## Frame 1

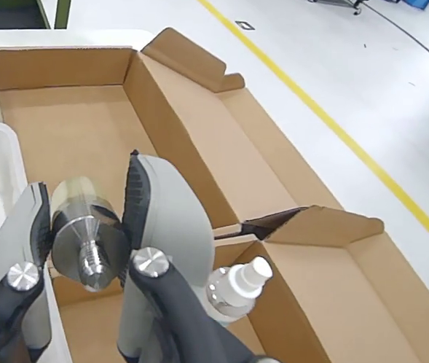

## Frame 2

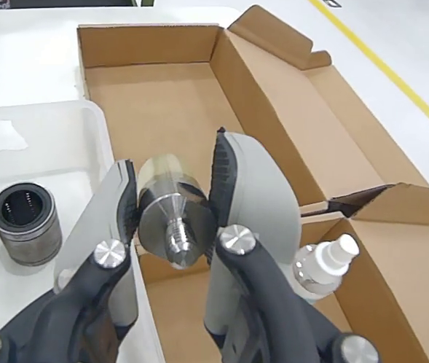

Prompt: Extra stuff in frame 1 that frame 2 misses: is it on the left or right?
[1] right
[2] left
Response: 1

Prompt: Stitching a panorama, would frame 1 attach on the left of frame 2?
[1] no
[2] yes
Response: 1

